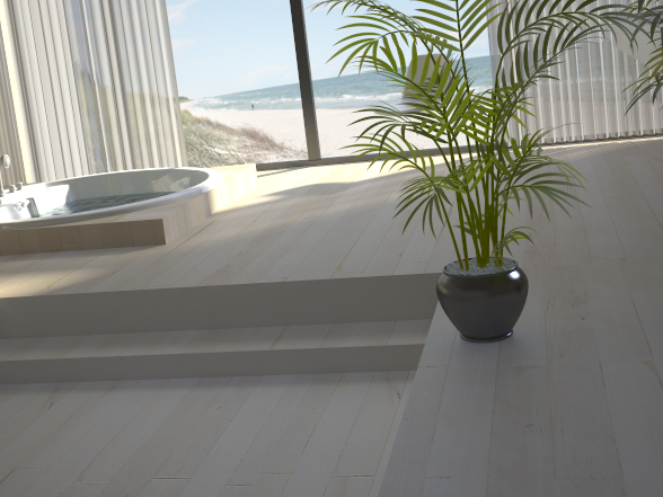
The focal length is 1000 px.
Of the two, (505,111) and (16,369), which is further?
(16,369)

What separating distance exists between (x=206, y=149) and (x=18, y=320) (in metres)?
12.7

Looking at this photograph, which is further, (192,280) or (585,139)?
(585,139)

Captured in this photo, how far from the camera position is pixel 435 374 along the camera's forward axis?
2644mm

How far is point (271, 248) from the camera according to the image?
435 cm

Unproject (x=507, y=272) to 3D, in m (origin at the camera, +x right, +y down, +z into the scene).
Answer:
(0.47, 0.06, 2.67)

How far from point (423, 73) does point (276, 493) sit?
1.17 m

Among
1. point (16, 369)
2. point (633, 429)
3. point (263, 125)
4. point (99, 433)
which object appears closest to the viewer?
point (633, 429)

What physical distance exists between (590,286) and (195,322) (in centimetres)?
150

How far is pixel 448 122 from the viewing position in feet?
8.90

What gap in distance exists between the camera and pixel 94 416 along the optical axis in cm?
336

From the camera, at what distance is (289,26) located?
648 inches

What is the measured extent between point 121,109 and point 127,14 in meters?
0.66

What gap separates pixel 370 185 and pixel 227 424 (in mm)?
2727

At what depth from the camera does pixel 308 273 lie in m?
3.85

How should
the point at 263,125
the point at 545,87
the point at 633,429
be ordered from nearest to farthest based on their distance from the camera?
the point at 633,429
the point at 545,87
the point at 263,125

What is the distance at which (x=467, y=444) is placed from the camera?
2212mm

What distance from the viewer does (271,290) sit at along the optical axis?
3.78m

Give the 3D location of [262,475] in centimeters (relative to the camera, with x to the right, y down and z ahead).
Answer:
(-19, 62, 279)

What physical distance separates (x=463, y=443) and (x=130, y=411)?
4.93 ft

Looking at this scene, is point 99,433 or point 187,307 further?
point 187,307

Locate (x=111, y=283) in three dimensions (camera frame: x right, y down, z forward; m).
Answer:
(-0.90, 0.14, 4.05)

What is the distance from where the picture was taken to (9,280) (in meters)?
4.33
